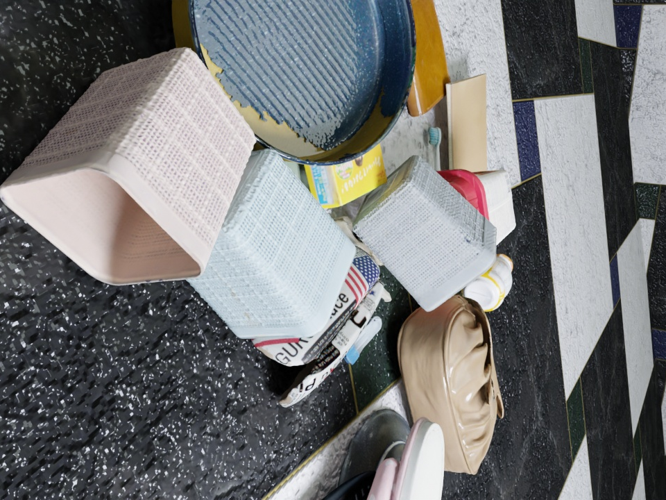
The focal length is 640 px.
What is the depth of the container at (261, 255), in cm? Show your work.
Edges: (308, 190), (235, 335)
Real size ≈ 11.7 cm
Size in pixels = √((308 - 235)² + (335 - 190)²) = 162 px
Distance from the camera = focal length × real size / size in pixels = 640 × 11.7 / 162 = 46.2 cm
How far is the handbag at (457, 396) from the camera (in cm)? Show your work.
Edges: (443, 303), (472, 475)
Real size ≈ 20.4 cm
Size in pixels = √((472 - 443)² + (475 - 303)²) = 174 px
Distance from the camera = focal length × real size / size in pixels = 640 × 20.4 / 174 = 75.0 cm
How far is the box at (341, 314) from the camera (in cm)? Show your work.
Edges: (265, 356), (375, 260)
Real size ≈ 12.9 cm
Size in pixels = √((375 - 265)² + (356 - 260)²) = 146 px
Distance from the camera = focal length × real size / size in pixels = 640 × 12.9 / 146 = 56.5 cm
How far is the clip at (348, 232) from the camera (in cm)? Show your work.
Edges: (342, 216), (391, 298)
Real size ≈ 9.8 cm
Size in pixels = √((391 - 342)² + (298 - 216)²) = 96 px
Distance from the camera = focal length × real size / size in pixels = 640 × 9.8 / 96 = 65.3 cm
